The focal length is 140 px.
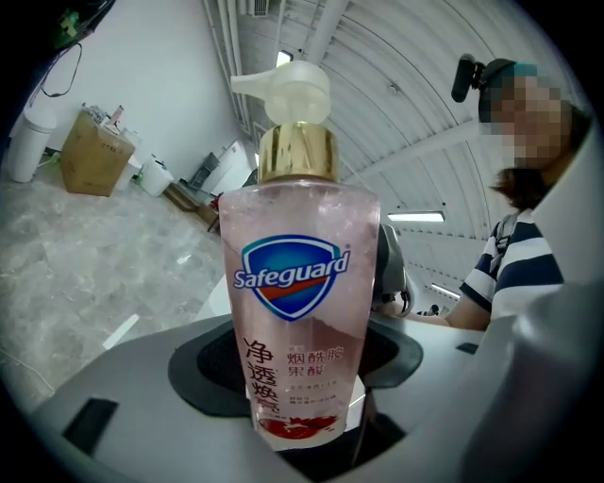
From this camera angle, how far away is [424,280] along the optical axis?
4142 mm

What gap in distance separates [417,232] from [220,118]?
17.190 ft

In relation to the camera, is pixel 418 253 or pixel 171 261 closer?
pixel 171 261

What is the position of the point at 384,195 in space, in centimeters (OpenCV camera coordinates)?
(175.5, -93.2, 259.2)

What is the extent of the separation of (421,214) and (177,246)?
3.440 m

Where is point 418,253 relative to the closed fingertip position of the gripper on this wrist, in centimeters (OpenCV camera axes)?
(330.9, 28.7, 315.3)

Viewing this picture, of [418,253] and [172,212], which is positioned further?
[418,253]

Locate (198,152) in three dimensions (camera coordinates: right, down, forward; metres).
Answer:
(-2.410, -2.140, 2.673)

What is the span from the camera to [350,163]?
2.535 m

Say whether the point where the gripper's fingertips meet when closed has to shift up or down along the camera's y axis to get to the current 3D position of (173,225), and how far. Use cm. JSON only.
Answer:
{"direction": "up", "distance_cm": 27.0}

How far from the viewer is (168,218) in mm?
1675

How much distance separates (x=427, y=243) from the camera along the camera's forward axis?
8.759 ft

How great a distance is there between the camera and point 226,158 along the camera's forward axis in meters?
3.968

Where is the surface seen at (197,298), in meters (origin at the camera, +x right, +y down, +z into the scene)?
(-0.865, 0.494, 1.019)

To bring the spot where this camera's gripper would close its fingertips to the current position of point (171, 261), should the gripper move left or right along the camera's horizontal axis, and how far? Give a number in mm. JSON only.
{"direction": "left", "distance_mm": 1244}

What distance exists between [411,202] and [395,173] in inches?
26.74

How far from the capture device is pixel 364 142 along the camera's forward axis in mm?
1897

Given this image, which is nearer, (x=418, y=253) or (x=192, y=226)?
(x=192, y=226)

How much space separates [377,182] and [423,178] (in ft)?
2.931

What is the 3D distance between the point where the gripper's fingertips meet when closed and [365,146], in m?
2.663

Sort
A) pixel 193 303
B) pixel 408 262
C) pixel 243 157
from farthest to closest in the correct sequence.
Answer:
pixel 243 157 > pixel 408 262 > pixel 193 303

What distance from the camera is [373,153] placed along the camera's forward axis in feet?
6.443

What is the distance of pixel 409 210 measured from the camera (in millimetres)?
2398

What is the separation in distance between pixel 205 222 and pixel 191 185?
1.243m

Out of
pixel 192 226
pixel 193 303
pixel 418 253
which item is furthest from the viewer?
pixel 418 253

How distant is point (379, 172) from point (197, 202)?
3.761 m

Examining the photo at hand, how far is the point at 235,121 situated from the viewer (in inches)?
113.23
